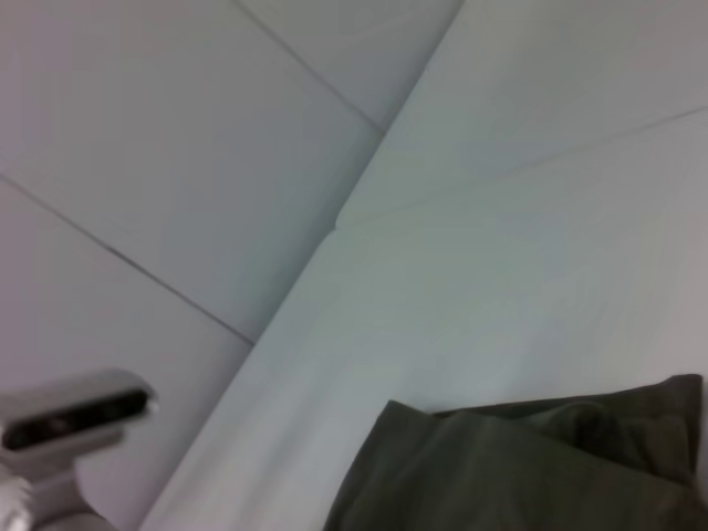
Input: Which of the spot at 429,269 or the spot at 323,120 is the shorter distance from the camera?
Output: The spot at 429,269.
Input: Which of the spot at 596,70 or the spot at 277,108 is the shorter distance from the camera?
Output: The spot at 596,70.
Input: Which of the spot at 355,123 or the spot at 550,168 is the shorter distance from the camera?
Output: The spot at 550,168.
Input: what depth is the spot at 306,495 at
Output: 55.8 centimetres from the camera.
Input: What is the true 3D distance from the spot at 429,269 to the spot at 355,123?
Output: About 46.6 centimetres, straight-line.
